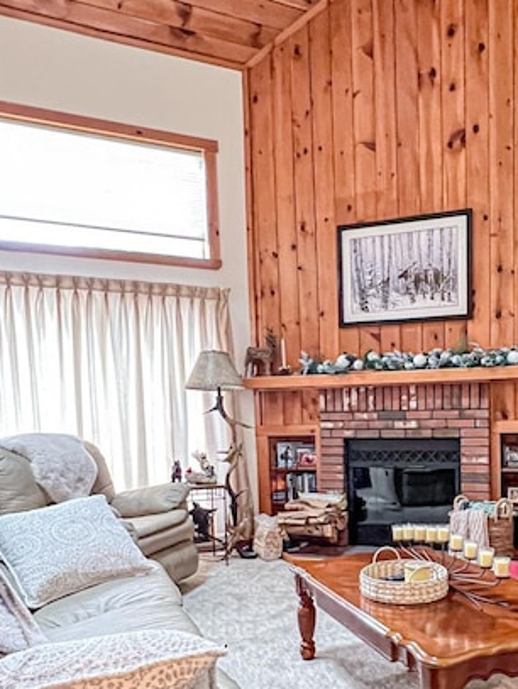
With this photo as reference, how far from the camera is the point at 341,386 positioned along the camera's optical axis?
4866 mm

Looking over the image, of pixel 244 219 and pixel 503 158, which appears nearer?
pixel 503 158

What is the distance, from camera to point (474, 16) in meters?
4.77

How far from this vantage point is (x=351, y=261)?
5105 millimetres

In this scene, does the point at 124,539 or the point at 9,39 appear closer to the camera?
the point at 124,539

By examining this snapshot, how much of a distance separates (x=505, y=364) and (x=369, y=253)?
4.58 feet

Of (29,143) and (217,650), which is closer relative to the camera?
(217,650)

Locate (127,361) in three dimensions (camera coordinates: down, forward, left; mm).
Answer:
(169, 5036, 918)

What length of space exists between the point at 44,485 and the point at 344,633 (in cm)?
167

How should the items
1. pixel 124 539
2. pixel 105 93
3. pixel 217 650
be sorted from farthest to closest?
pixel 105 93 > pixel 124 539 > pixel 217 650

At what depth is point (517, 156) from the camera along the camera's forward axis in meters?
4.50

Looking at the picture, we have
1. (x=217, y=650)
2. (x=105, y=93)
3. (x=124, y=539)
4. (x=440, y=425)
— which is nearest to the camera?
(x=217, y=650)

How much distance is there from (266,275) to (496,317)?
1.93 meters

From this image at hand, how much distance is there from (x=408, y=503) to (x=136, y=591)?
9.15 feet

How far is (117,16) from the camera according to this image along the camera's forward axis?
5250mm

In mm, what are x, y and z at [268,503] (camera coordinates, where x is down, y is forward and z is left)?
(1322, 5269, -83)

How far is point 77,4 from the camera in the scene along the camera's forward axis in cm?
513

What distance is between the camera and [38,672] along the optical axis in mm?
1025

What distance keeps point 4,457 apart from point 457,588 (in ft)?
7.64

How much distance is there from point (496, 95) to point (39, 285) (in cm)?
336

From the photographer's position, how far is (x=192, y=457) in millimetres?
5163

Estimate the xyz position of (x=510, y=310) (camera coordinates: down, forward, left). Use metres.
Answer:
(-0.23, 4.43, -1.76)

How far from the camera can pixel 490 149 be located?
15.2ft
